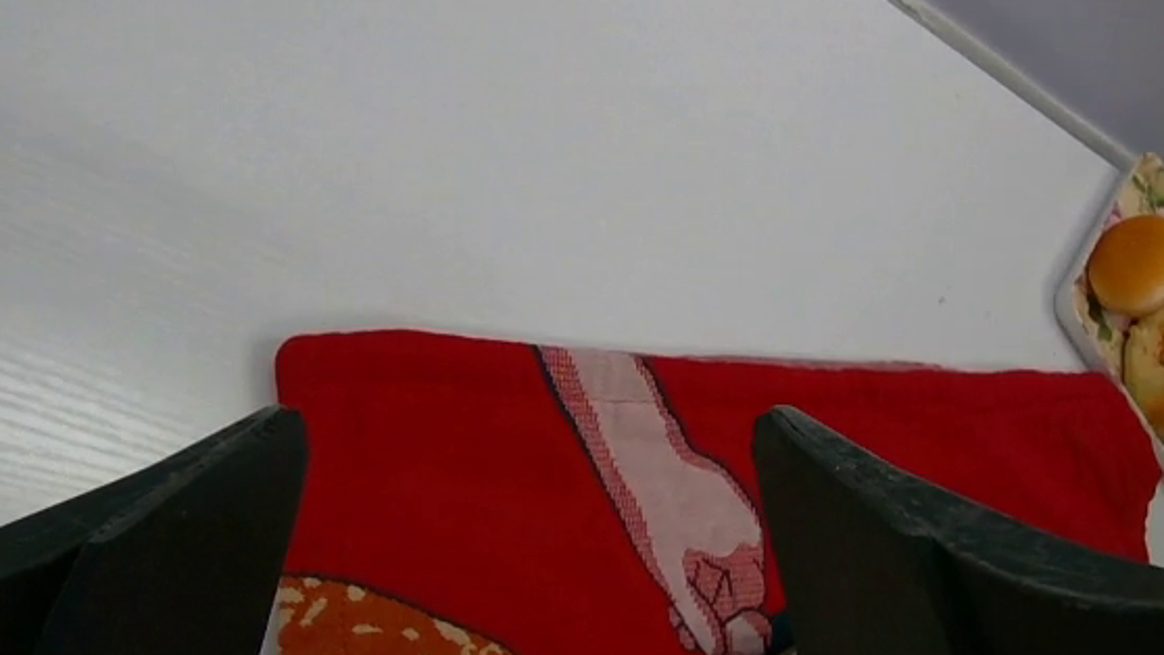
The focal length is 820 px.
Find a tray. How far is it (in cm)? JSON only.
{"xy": [1146, 192], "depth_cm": 63.5}
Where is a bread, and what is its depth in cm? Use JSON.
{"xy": [1142, 255], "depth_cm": 54.5}
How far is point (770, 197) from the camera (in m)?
0.440
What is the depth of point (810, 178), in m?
0.459
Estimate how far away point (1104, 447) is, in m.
0.508
